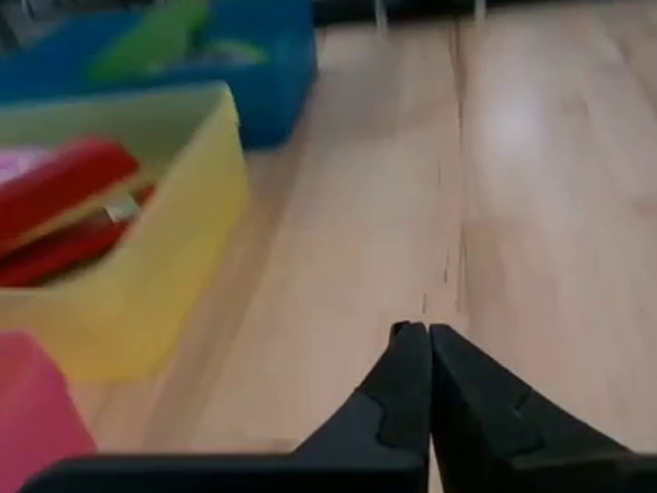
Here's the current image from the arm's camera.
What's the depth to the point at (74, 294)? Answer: 8.5 inches
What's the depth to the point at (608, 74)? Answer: 15.9 inches
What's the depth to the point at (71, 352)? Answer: 9.5 inches
